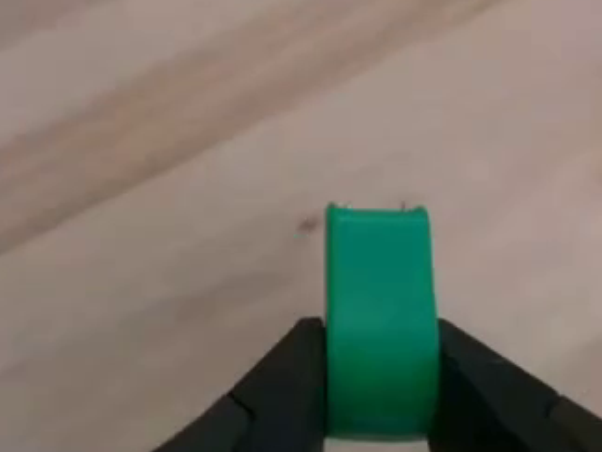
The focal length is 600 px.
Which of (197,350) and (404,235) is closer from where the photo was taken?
(404,235)

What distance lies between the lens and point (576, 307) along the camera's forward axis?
0.525 ft

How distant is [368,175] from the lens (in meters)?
0.158

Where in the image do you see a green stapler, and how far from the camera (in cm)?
(378,320), 9.1 cm

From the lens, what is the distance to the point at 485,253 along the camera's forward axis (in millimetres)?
159

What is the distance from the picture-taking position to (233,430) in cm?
6.5

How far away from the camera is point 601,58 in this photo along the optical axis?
17.3cm

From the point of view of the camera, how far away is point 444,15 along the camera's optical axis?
0.168m

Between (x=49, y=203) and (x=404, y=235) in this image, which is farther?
(x=49, y=203)

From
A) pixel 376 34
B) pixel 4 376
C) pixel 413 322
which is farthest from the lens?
pixel 376 34

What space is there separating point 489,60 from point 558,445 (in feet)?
0.425

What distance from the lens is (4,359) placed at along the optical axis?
5.48 inches

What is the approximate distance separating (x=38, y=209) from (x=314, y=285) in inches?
2.71

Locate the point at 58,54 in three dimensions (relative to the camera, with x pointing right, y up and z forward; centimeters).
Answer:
(-6.0, 4.2, 15.2)

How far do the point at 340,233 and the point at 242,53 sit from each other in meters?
0.079

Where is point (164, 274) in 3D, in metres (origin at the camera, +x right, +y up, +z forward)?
(-0.033, -0.012, 0.147)

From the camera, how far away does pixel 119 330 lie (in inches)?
5.65

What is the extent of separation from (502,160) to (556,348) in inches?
2.06
